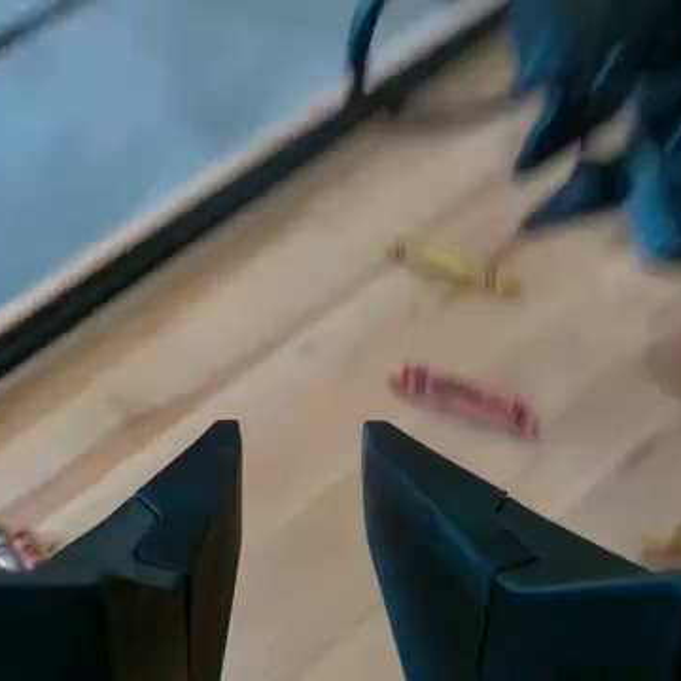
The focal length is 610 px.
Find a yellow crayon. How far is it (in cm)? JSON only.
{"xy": [471, 275], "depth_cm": 40.3}
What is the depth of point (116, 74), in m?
1.599
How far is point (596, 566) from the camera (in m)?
0.059
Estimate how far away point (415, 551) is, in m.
0.079
